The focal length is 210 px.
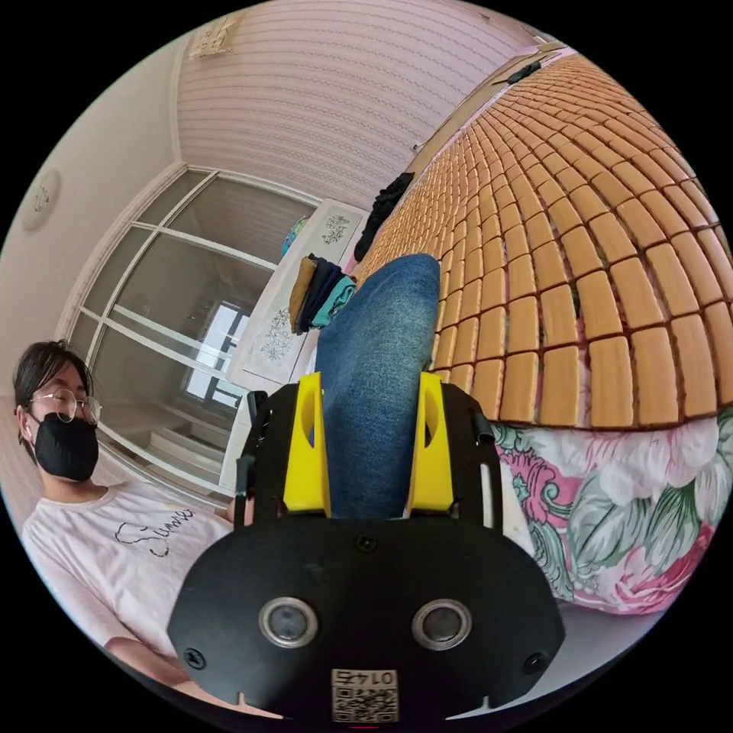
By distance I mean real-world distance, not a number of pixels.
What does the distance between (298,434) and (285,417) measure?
11 mm

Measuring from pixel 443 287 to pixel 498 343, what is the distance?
0.121m

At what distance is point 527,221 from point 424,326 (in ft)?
0.446

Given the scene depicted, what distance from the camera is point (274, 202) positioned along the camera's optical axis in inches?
68.66

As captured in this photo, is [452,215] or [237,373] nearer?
[452,215]

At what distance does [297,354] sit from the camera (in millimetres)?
1478

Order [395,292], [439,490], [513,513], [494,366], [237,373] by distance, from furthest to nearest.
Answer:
[237,373]
[395,292]
[494,366]
[513,513]
[439,490]

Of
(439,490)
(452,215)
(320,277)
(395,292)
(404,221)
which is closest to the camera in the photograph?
(439,490)

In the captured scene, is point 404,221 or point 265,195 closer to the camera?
point 404,221

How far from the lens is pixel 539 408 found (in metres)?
0.090

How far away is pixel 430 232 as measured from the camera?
1.132ft

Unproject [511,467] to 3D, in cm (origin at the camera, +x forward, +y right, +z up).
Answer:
(9.7, 7.8, -5.1)

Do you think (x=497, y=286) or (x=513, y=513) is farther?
(x=497, y=286)

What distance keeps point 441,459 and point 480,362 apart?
0.316ft

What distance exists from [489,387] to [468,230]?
0.200 metres

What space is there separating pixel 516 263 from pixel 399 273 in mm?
109

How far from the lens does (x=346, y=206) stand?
1745mm

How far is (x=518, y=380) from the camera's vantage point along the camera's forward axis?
0.108 m

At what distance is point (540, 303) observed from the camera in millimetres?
106

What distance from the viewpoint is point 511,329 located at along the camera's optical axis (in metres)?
0.123

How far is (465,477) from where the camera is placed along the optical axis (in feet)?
0.211

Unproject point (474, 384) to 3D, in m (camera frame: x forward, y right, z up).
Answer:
(0.140, 0.074, -0.007)

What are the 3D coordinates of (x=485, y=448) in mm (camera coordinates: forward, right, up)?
(74, 46, -29)
